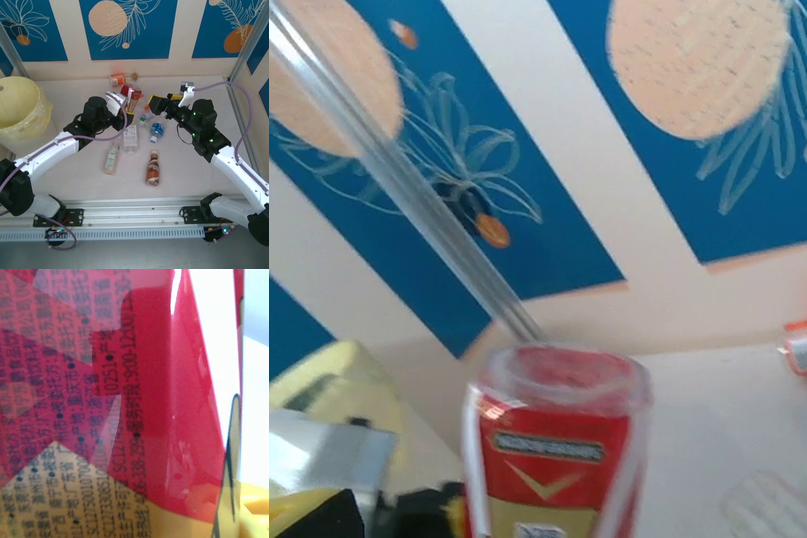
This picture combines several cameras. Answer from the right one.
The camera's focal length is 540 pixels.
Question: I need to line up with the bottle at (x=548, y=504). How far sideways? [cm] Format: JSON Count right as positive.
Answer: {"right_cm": -2.4}

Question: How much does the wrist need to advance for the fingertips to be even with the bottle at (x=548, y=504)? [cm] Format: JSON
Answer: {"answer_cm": 6.7}

